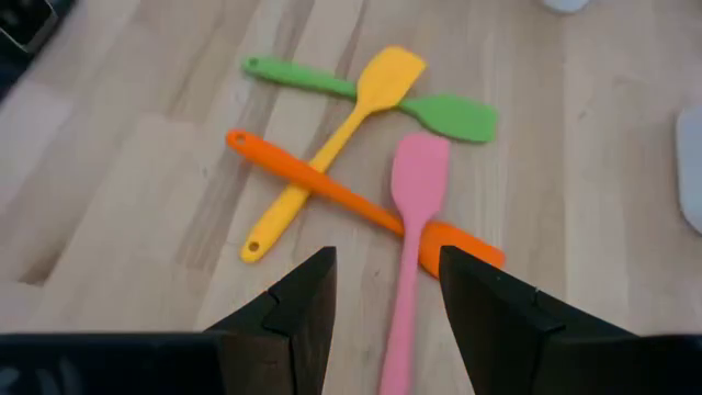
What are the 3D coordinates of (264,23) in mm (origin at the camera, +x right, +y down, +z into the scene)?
(-76, -153, 306)

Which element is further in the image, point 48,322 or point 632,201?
point 632,201

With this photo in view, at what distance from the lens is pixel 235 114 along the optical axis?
27.1 cm

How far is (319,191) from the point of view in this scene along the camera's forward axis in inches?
9.50

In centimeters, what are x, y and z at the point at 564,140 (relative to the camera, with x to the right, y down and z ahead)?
(17.7, -5.0, 29.6)

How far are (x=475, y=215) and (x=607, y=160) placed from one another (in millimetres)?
132

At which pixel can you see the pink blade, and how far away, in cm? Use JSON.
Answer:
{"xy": [420, 175], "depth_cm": 25.0}

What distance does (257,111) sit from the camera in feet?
0.90

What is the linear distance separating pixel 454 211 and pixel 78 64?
31.0 cm

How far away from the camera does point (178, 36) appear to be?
292 millimetres

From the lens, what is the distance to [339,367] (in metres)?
0.21

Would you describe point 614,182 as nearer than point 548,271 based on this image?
No

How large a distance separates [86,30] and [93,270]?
0.20 metres

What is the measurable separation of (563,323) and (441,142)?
0.21m

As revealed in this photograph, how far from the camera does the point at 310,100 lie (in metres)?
0.28

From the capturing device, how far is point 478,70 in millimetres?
312

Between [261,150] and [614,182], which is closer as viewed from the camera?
[261,150]

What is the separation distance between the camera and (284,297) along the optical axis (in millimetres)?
70
